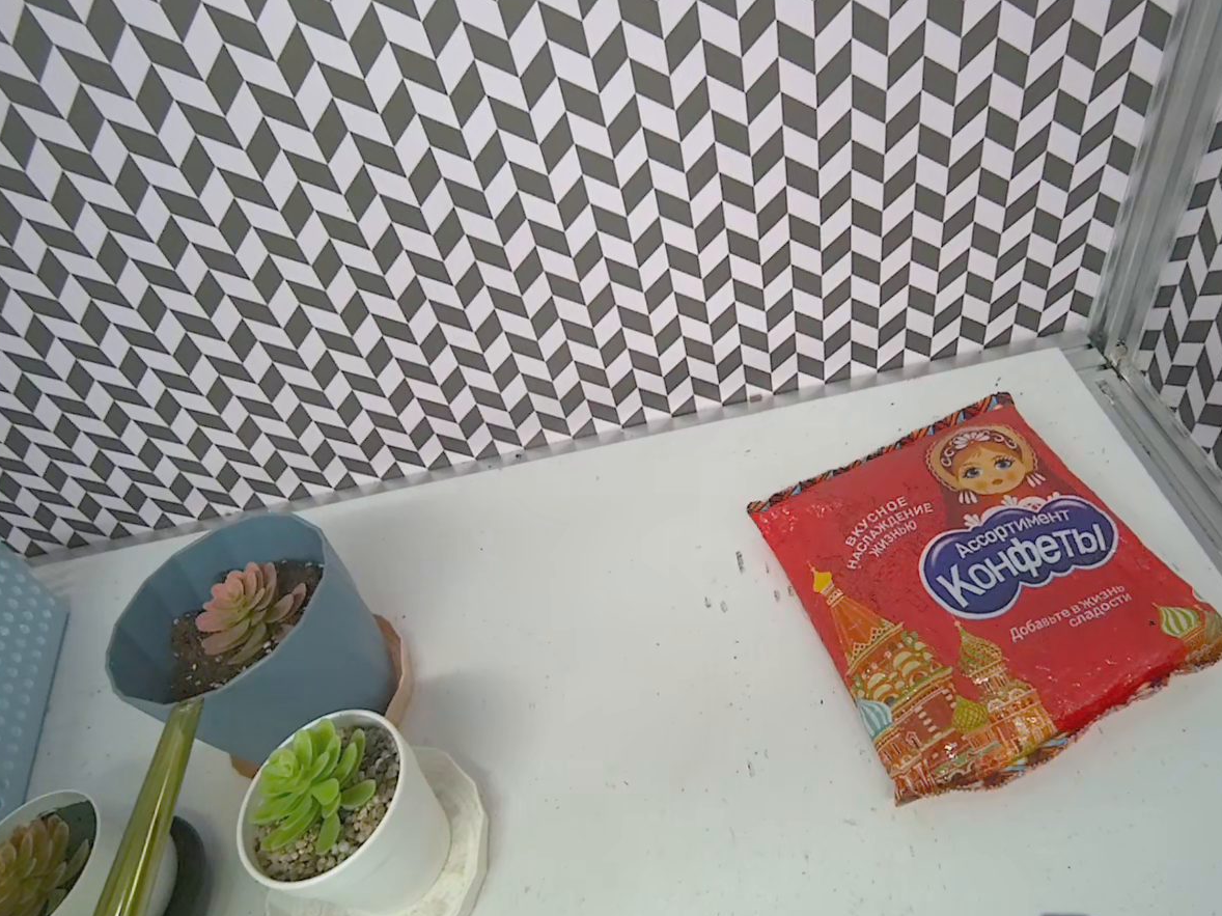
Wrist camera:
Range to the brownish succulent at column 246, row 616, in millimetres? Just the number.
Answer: 436
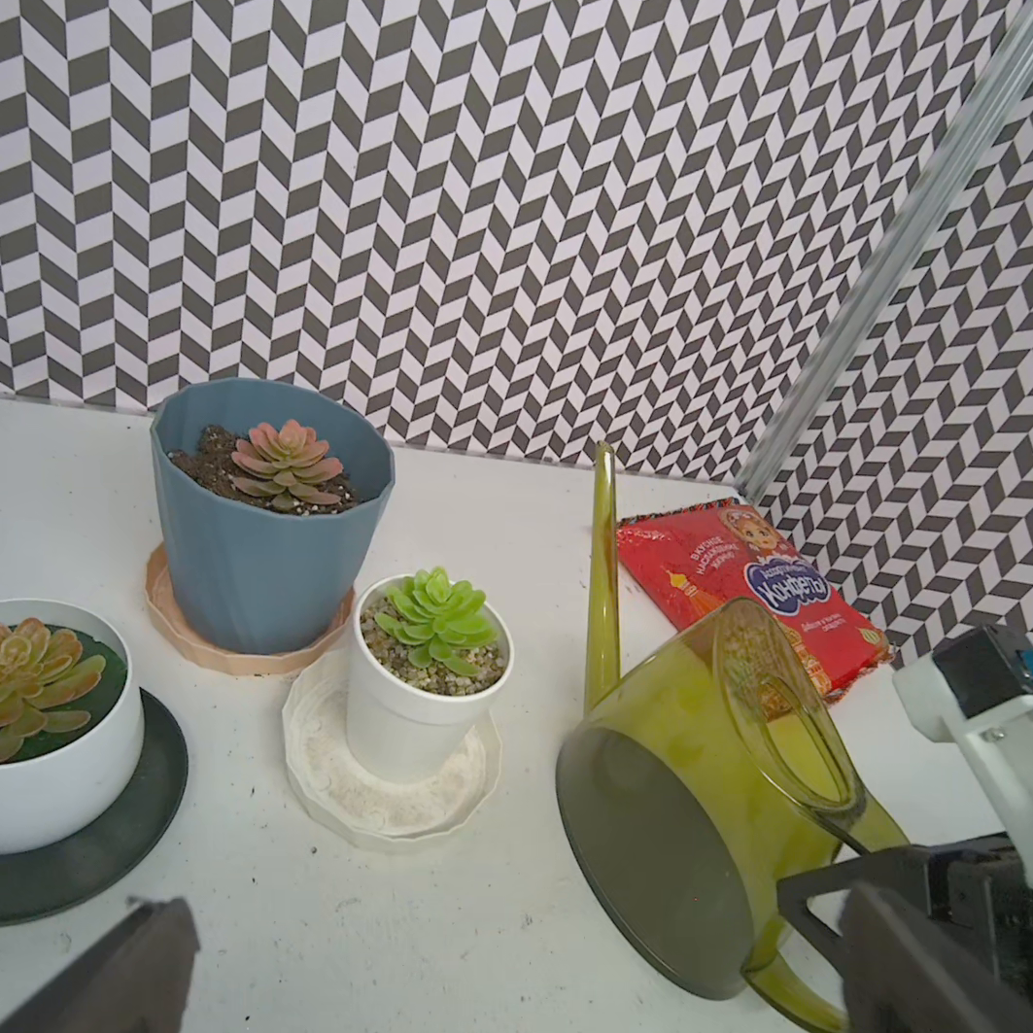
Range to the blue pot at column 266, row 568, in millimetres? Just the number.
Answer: 375
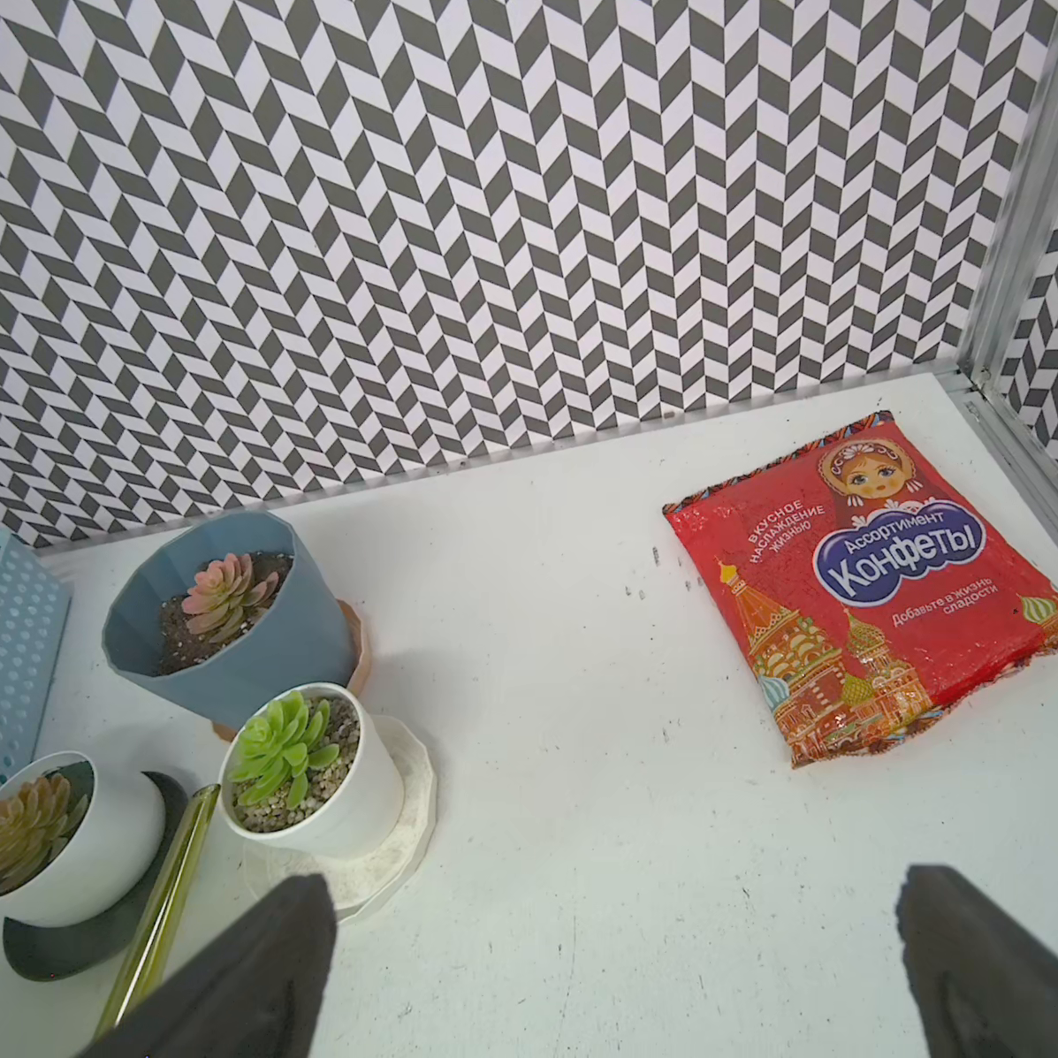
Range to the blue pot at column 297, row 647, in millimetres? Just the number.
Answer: 429
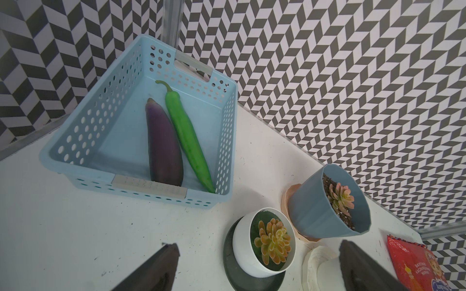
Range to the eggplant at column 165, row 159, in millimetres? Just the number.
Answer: 287
